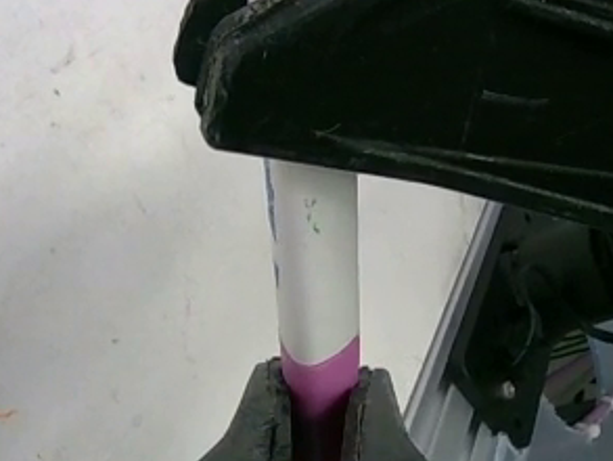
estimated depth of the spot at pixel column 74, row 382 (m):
0.270
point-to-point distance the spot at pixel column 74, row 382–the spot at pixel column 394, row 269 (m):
0.194
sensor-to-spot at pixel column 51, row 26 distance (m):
0.310
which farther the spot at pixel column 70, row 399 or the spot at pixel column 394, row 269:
spot at pixel column 394, row 269
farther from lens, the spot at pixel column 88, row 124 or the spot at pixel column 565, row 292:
spot at pixel column 565, row 292
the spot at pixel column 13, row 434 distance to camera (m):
0.250
